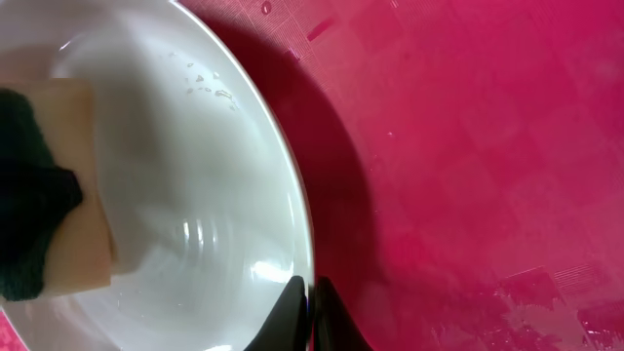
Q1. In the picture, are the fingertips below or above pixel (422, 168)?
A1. below

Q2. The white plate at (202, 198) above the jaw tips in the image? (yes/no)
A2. yes

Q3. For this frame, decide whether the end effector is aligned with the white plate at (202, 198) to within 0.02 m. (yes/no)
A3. no

